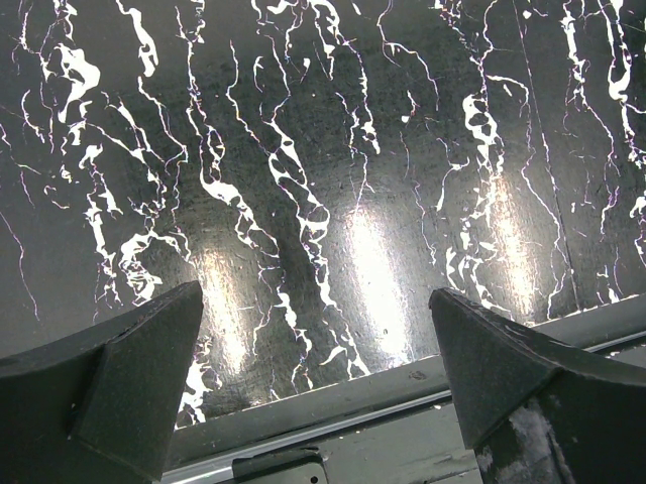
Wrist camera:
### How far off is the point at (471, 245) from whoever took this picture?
32.7 centimeters, roughly.

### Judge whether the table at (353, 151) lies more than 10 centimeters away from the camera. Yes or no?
Yes.

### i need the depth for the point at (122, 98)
Its depth is about 30.0 centimeters.

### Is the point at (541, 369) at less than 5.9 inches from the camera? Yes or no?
Yes.

